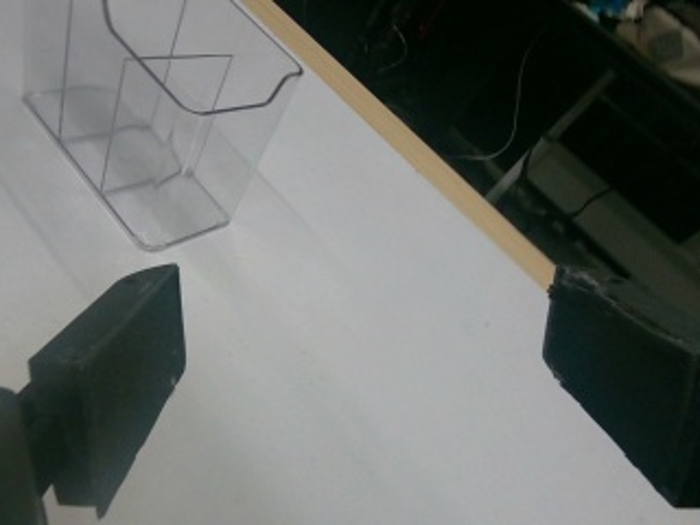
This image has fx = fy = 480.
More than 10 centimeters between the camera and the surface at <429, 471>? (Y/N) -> Y.
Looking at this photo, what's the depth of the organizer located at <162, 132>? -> 18.6 centimeters.
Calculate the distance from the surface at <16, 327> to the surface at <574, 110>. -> 173.2 centimeters.
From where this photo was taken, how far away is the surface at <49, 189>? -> 22.7 centimeters.
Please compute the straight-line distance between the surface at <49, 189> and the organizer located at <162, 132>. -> 8.6 centimeters.
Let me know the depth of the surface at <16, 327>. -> 18.0 centimeters.
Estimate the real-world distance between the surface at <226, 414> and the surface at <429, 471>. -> 10.4 centimeters.
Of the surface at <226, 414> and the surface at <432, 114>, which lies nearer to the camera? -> The surface at <226, 414>.
